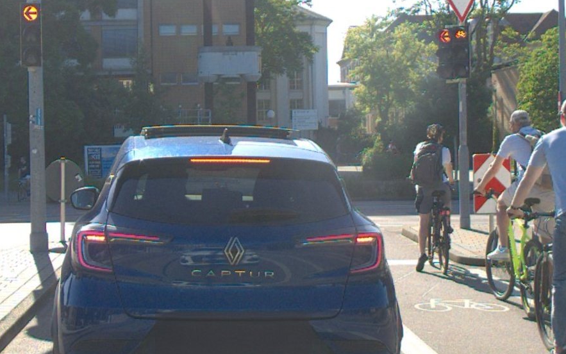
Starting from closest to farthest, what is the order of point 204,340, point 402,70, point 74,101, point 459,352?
point 204,340, point 459,352, point 74,101, point 402,70

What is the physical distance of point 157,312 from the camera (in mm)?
4810

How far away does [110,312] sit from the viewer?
4804 millimetres

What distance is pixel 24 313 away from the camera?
8.57 m

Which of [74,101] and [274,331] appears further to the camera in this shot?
[74,101]

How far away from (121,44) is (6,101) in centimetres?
2853

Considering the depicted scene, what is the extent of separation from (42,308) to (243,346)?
15.9 ft

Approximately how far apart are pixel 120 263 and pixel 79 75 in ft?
197

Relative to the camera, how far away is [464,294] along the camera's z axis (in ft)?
35.5

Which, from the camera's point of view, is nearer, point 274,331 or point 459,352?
point 274,331

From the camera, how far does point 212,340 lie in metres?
4.85

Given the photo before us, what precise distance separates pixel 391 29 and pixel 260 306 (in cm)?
6791

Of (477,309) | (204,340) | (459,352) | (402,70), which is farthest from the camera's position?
(402,70)

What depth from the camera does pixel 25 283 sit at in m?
10.5

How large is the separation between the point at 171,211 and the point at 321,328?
0.87 metres

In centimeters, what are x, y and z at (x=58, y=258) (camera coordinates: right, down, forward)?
(-278, 97, 1270)

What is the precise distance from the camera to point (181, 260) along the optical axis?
486cm

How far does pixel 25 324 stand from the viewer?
8443 mm

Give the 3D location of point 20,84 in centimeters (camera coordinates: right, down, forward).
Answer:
(-1326, -444, 5154)

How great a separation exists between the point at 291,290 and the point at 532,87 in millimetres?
43872

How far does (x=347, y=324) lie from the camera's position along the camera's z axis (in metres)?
4.91

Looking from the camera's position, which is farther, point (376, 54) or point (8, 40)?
point (376, 54)

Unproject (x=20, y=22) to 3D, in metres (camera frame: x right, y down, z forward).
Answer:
(-13.67, -7.65, 53.05)
